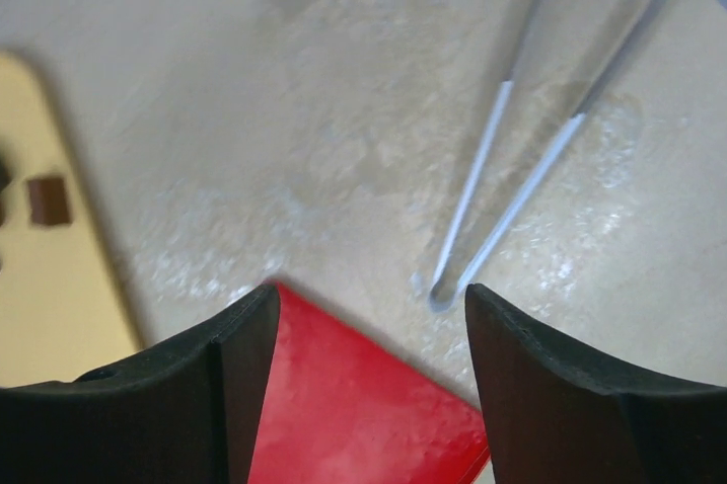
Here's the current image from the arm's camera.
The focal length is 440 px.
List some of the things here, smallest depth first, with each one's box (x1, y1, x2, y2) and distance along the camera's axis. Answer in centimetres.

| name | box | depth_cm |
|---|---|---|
| brown chocolate cube | [26, 175, 72, 227] | 29.8 |
| red book | [249, 286, 489, 484] | 31.5 |

